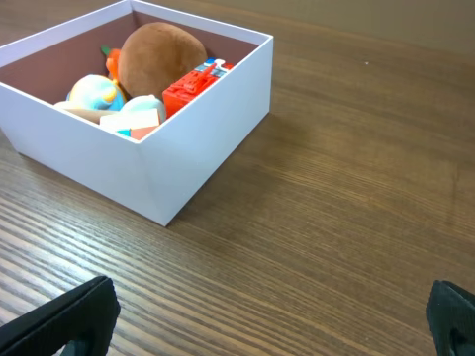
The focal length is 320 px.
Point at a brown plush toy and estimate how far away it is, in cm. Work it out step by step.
Pixel: (163, 52)
Edges: (122, 85), (186, 32)
Size in the image = √((186 − 122)² + (85 − 32)²) = 83 px
Actual size ≈ 8.5 cm
Depth = focal length × actual size ÷ size in the image = 320 × 8.5 ÷ 83 = 32.8 cm
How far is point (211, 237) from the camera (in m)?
0.261
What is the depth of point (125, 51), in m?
0.321
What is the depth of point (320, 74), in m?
0.455
